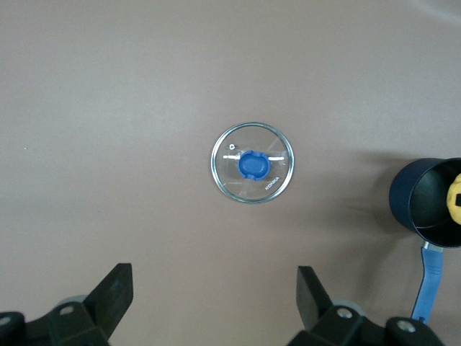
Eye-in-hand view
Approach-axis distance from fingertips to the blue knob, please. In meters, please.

0.377

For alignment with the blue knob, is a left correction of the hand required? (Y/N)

N

